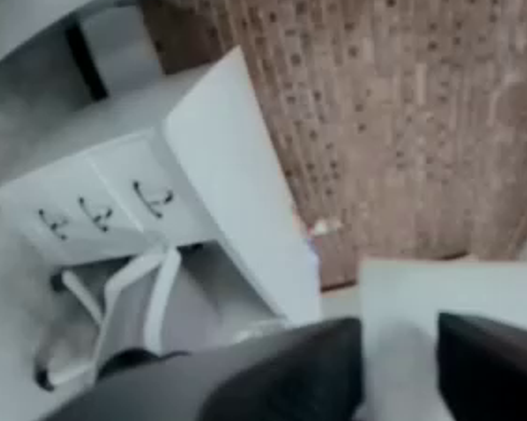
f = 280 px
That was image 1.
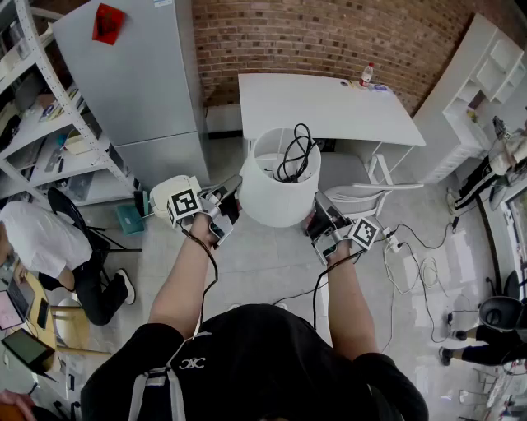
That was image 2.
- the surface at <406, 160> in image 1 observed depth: 131.3 centimetres
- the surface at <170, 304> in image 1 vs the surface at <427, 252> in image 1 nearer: the surface at <170, 304> in image 1
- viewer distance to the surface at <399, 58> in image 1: 96.6 centimetres
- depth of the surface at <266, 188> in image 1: 106.1 centimetres
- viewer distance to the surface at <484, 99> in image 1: 98.8 centimetres
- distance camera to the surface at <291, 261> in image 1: 118.2 centimetres
